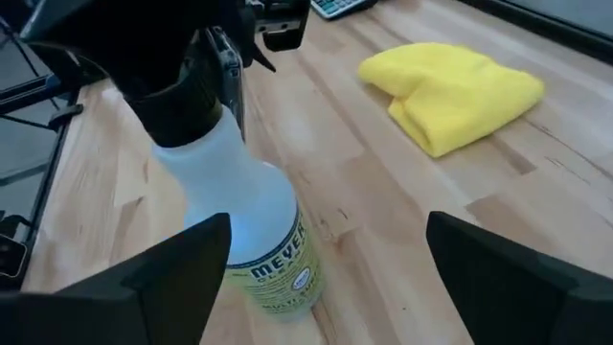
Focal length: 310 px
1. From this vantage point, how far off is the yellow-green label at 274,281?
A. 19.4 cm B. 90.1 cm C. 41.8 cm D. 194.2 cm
A. 19.4 cm
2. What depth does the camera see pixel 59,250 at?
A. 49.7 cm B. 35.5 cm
B. 35.5 cm
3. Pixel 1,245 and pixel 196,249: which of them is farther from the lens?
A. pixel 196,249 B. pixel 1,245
B. pixel 1,245
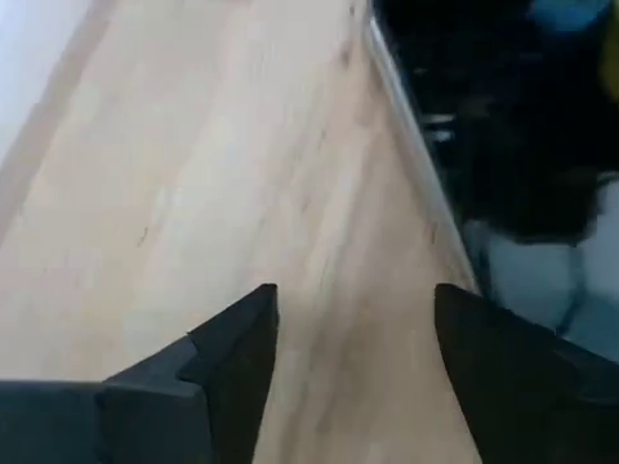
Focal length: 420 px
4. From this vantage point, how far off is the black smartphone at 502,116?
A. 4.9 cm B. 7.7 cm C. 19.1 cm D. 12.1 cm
D. 12.1 cm
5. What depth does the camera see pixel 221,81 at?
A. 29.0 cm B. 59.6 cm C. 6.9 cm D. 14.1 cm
D. 14.1 cm
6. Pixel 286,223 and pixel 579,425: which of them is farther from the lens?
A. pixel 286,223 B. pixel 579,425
A. pixel 286,223
